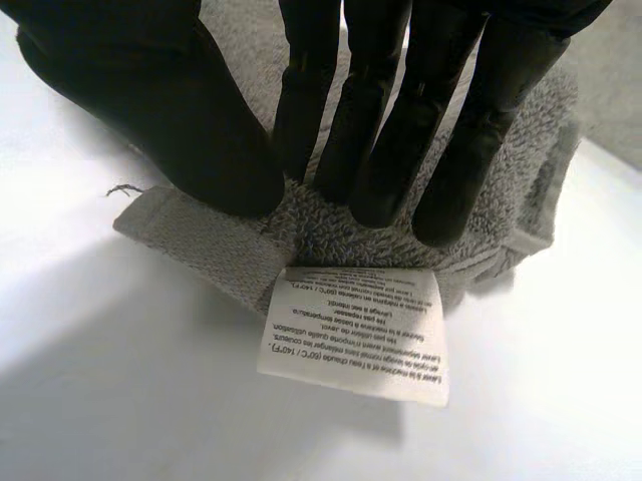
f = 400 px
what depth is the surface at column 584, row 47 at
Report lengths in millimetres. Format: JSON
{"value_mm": 579}
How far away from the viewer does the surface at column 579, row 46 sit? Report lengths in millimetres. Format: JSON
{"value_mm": 581}
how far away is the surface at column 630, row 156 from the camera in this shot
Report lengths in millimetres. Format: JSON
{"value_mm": 601}
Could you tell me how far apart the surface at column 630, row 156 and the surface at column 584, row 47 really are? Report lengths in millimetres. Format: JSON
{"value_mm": 181}
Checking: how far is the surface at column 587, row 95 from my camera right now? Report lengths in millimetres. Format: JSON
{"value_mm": 600}
